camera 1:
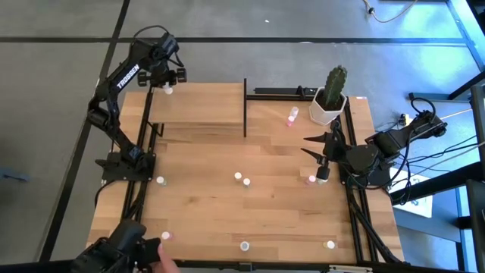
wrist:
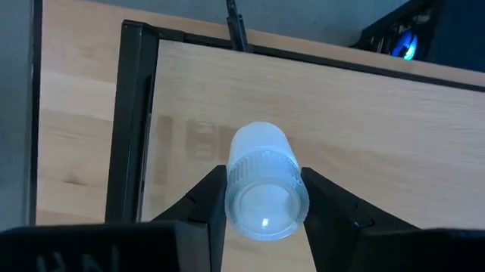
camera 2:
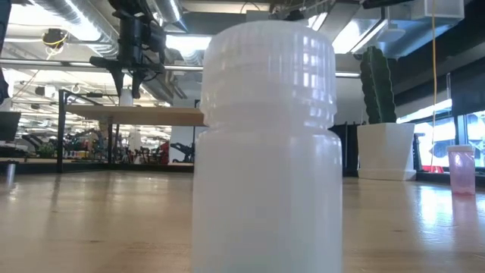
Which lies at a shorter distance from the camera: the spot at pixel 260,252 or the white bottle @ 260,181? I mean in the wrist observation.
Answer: The white bottle @ 260,181
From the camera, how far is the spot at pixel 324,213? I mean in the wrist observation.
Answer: 7.8 centimeters
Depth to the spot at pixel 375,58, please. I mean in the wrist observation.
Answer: 30.3 centimeters
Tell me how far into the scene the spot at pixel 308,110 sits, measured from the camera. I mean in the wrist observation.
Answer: 15.2 centimeters
